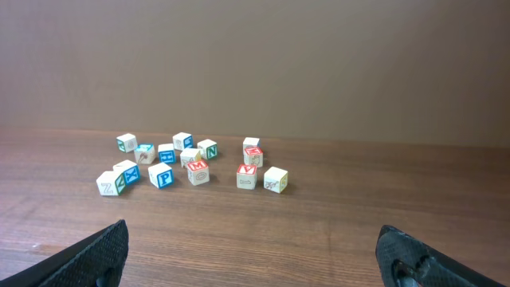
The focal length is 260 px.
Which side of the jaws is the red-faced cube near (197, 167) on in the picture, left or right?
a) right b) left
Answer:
b) left
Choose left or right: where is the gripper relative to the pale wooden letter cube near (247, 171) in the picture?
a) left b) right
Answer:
b) right
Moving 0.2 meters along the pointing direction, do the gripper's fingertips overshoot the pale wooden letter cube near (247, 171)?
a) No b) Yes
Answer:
a) No
